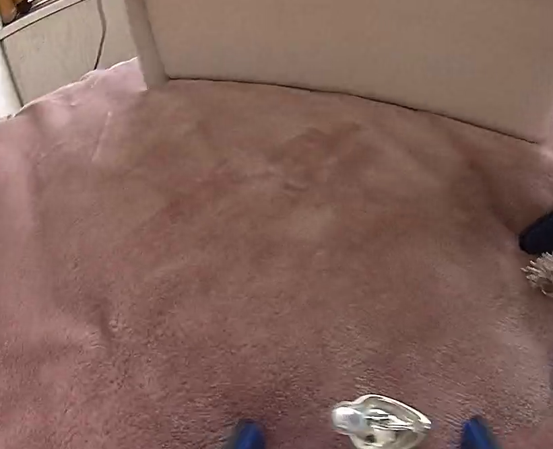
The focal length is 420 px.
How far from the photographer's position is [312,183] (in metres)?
0.187

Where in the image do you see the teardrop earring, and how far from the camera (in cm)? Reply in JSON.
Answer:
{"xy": [382, 435], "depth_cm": 9.8}

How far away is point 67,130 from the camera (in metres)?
0.282

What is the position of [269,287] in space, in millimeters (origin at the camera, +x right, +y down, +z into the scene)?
(-3, 22, 147)

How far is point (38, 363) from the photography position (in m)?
0.137

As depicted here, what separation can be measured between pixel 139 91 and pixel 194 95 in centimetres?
6.1

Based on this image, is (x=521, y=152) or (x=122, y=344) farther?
(x=521, y=152)

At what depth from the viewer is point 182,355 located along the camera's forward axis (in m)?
0.131

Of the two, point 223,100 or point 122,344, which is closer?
point 122,344

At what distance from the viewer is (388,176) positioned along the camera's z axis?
0.608 feet

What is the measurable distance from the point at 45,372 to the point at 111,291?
42 millimetres

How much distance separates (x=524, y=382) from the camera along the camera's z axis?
105mm

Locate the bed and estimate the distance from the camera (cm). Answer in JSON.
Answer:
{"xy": [150, 262], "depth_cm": 16.6}

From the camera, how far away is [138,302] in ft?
0.493

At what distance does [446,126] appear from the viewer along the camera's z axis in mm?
216

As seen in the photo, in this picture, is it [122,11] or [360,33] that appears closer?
[360,33]

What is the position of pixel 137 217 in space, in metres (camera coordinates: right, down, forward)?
(-0.066, -0.006, 0.189)

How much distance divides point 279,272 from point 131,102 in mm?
214

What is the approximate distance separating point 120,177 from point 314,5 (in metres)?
0.143
